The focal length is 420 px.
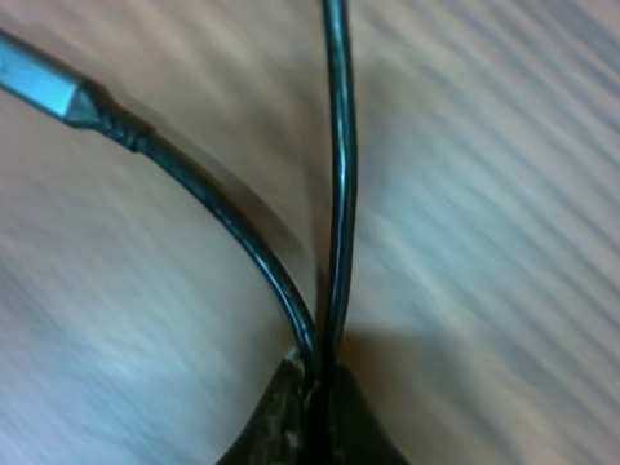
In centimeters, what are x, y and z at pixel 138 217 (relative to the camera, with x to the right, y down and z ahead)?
(-3.9, -0.3, 9.6)

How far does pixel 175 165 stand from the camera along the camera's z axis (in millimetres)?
92

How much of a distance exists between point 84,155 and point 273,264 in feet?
0.160

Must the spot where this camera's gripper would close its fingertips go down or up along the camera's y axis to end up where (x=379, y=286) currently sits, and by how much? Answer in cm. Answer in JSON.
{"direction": "up", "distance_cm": 2.2}

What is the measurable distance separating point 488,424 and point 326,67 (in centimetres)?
9.3

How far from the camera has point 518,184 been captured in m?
0.096

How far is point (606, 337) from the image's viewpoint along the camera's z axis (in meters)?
0.099

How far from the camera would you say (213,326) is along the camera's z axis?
98 mm

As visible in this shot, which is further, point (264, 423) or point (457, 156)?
point (457, 156)

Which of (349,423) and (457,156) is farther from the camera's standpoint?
(457,156)

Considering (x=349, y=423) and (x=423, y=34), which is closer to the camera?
(x=349, y=423)

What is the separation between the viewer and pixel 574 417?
0.100 meters

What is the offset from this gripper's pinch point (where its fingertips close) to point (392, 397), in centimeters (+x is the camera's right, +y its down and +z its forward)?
(1.6, 0.5, 0.5)

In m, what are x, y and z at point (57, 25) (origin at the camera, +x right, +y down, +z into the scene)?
(-0.055, -0.046, 0.093)

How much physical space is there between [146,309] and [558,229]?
98 mm

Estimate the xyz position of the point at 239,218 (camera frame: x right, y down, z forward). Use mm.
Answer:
(-15, -3, 93)

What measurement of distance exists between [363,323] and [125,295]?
0.055 metres

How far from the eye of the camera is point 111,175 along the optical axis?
9.6cm

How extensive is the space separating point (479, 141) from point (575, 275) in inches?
1.57

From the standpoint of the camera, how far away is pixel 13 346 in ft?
0.322

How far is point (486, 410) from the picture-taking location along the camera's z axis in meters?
0.100

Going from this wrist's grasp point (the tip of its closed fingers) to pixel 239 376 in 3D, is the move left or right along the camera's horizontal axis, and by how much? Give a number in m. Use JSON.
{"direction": "left", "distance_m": 0.020}

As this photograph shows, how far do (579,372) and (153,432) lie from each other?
4.08 inches

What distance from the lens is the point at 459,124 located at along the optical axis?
0.313 feet

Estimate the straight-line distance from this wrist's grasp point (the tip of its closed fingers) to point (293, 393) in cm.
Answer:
2.0
